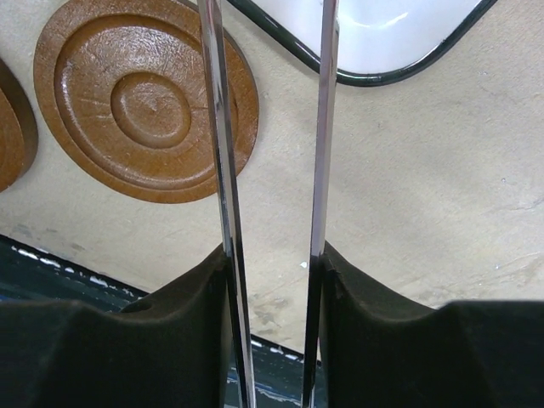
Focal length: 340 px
[request] does pixel column 189, row 148 sit further than 9.9 cm away from the lens
Reply YES or NO.
[reply] YES.
[request] pixel column 280, row 257 vs pixel column 152, row 22, which is further away
Tell me briefly.
[reply] pixel column 280, row 257
[request] Measure how far pixel column 280, row 257 and pixel column 152, row 22 are from each other. Tell me briefly.
[reply] ~16.2 cm
[request] Compute the depth of pixel column 417, row 36 in camera coordinates. Tell me briefly.
[reply] 14.5 cm, roughly.
[request] If I'm looking through this camera, how far away is pixel column 265, row 120? Tell me briefly.
[reply] 18.1 cm or so.
[request] Determine the distance from pixel column 265, row 120 to pixel column 444, row 127. Tell me briefly.
[reply] It comes to 9.8 cm.
[request] Depth reading at pixel column 444, row 127? Tell me briefly.
[reply] It's 18.3 cm away.
[request] How far does pixel column 84, row 99 lie from the point of view of this shot? Tell me briefly.
[reply] 16.5 cm.
